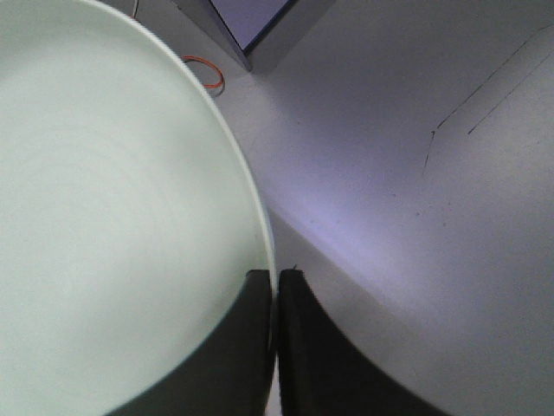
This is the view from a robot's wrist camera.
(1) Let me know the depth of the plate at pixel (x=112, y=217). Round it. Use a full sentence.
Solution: The estimated depth of the plate at pixel (x=112, y=217) from the camera is 6 in.
